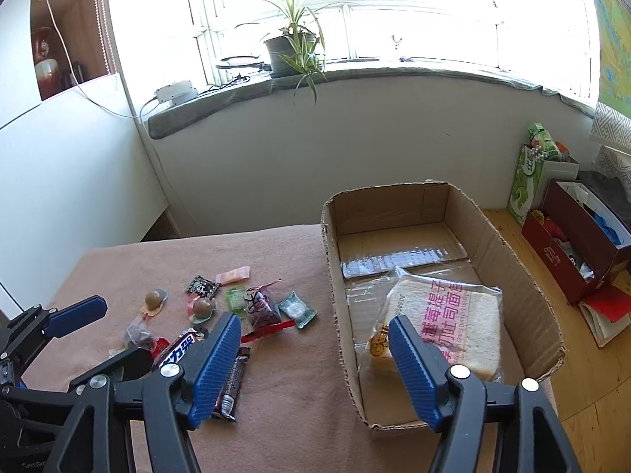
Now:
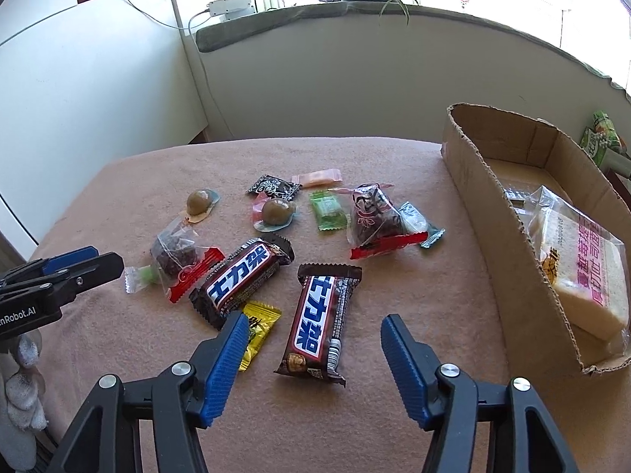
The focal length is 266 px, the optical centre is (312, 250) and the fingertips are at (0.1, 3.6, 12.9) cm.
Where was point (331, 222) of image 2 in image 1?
[238, 313]
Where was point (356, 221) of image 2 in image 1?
[247, 315]
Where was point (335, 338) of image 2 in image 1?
[226, 394]
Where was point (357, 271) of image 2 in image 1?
[248, 350]
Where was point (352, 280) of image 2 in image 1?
[242, 357]
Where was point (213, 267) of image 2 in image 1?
[161, 351]
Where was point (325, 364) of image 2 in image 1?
[220, 410]
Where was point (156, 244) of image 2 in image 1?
[126, 335]
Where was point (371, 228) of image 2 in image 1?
[253, 321]
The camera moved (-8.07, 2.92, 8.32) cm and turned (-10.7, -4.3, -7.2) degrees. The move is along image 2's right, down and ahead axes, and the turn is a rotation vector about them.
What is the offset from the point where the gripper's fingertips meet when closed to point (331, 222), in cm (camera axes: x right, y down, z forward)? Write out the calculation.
Match in image 1: (238, 313)
Lens distortion: too large to triangulate
Depth by eye ~ 21.0 cm
Right of the camera = (x - centre x) * depth / focal length = (331 - 312) * 21.0 / 266 = 1.5 cm
Down from the camera = (y - centre y) * depth / focal length = (222 - 250) * 21.0 / 266 = -2.2 cm
From the fingertips = (right, down, depth) - fingertips = (1.5, -2.2, 21.0) - (0.1, 3.6, 12.9) = (1.4, -5.8, 8.1) cm
Is that point where the fingertips would close? no
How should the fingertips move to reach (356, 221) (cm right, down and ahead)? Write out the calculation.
Match in image 1: (247, 315)
Lens distortion: small
Corrected for the turn = (247, 315) rotated by (10.7, 4.3, 7.2) degrees = (265, 257)
Parallax in x = 265 - 356 = -91 px
Pixels from centre = 265 - 312 = -47 px
Depth = (focal length * move right - pixels from centre * move ahead) / parallax = (266 * (-8.07) - (-47) * 8.32) / (-91) = (-2146.62 - (-391.04)) / (-91) = -1755.58 / (-91) = 19.3 cm
Right of the camera = (x - centre x) * depth / focal length = (356 - 312) * 19.3 / 266 = 3.2 cm
Down from the camera = (y - centre y) * depth / focal length = (221 - 250) * 19.3 / 266 = -2.1 cm
From the fingertips = (right, down, depth) - fingertips = (3.2, -2.1, 19.3) - (0.1, 3.6, 12.9) = (3.1, -5.7, 6.4) cm
Is that point where the fingertips would close? no
